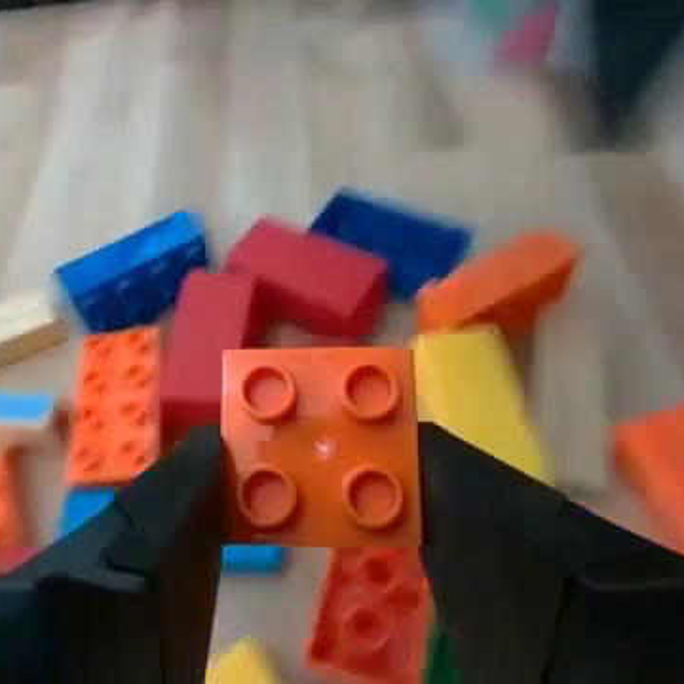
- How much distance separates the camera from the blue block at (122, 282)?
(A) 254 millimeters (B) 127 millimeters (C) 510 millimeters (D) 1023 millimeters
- A
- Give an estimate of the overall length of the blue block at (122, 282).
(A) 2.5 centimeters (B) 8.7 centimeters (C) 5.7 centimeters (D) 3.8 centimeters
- C
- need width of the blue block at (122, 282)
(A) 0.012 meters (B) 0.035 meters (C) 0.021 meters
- B
